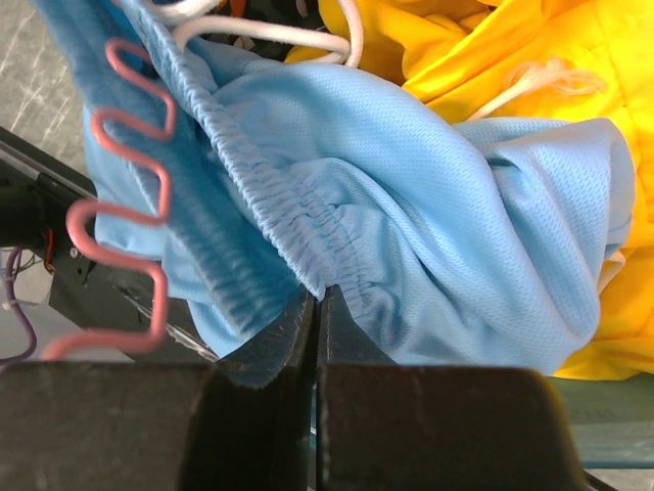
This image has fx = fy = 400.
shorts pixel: column 429, row 225
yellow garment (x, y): column 531, row 61
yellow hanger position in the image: Not found
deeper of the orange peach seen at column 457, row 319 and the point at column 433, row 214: Not in the image
